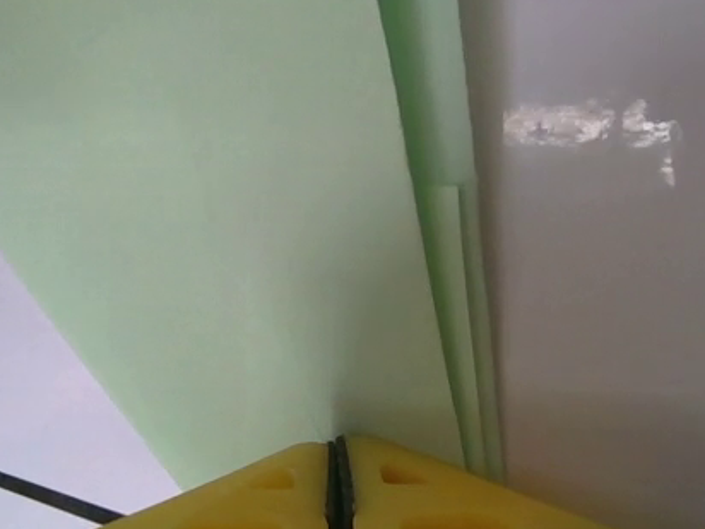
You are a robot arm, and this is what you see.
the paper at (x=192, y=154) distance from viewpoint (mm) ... 97
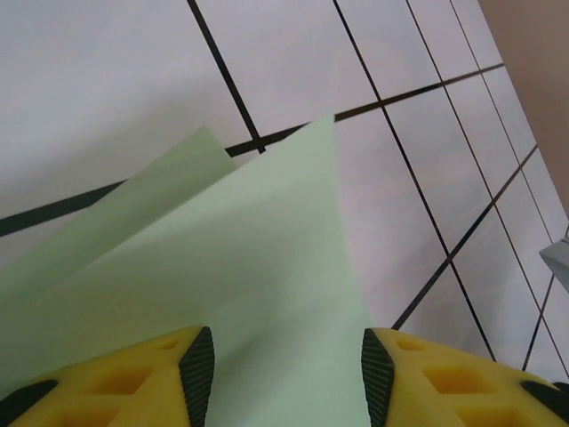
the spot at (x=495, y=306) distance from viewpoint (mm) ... 234
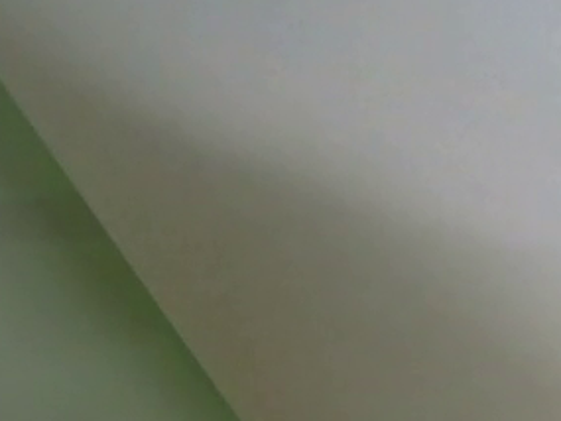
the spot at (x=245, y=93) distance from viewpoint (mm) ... 76
